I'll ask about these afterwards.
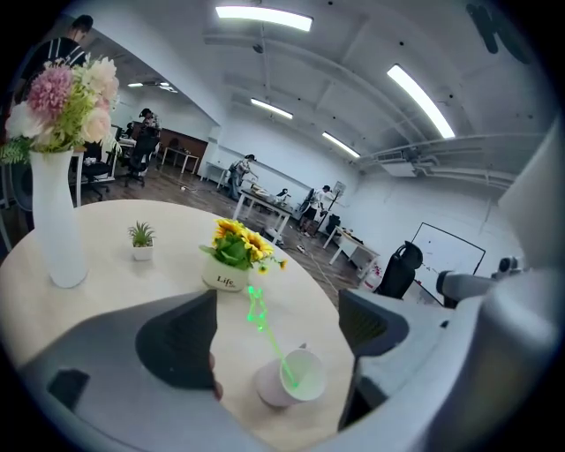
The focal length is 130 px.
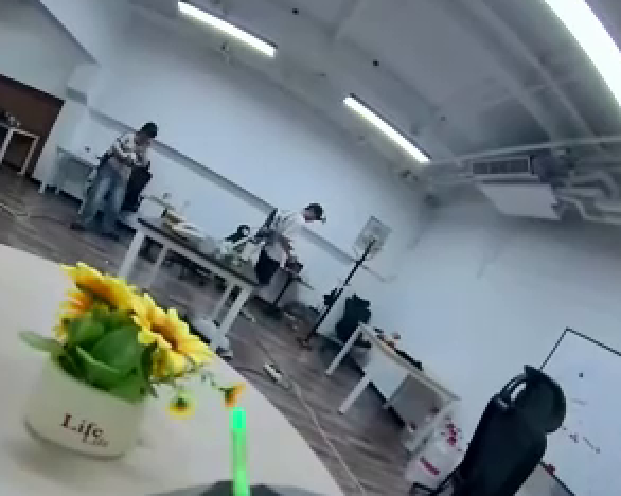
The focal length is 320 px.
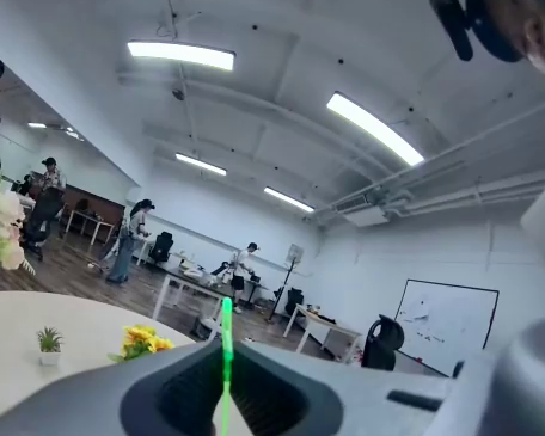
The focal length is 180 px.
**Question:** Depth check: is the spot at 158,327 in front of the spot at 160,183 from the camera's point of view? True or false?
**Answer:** True.

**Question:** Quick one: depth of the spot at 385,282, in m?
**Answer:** 2.88

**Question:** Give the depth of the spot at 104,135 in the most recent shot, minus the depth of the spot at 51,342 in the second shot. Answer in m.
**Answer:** 2.07

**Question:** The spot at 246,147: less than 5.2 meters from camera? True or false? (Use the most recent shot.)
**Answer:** True.

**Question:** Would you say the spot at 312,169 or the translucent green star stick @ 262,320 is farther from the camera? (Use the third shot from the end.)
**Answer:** spot at 312,169

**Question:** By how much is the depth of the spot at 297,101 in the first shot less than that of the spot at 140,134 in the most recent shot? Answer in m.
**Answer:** 0.59

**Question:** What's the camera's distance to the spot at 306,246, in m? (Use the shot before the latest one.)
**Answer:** 4.86

